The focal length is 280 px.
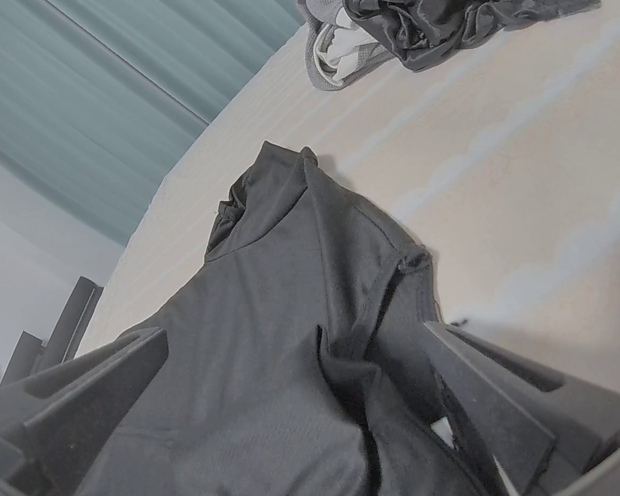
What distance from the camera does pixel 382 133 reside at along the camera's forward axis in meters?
0.203

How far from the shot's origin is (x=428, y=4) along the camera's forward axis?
0.151 meters

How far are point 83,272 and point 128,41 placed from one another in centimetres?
188.4

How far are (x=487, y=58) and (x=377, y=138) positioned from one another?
4.07 inches

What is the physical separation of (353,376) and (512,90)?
0.582ft

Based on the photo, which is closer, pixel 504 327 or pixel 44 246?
pixel 504 327

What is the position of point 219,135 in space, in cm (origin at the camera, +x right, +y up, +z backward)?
(-26.8, 32.9, -74.6)

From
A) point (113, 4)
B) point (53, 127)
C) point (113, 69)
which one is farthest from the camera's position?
point (53, 127)

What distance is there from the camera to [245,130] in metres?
0.533

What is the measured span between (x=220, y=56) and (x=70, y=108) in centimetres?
108.6

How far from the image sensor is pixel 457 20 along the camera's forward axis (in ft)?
0.505

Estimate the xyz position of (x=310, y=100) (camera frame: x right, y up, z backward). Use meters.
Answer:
(0.003, 0.204, -0.350)

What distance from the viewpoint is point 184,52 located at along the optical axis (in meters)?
1.116

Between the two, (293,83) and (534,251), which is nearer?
(534,251)

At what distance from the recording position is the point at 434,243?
13.5cm

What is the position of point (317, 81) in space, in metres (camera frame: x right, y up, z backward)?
(0.013, 0.210, -0.311)

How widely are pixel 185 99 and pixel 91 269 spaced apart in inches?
68.31

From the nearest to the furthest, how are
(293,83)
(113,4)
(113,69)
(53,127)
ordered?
1. (293,83)
2. (113,4)
3. (113,69)
4. (53,127)

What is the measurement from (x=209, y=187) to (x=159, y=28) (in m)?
1.233

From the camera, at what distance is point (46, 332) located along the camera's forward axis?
162.0 centimetres

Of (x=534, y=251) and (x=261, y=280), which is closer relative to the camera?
(x=534, y=251)

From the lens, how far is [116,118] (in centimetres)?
134.0

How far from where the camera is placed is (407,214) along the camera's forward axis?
0.155m
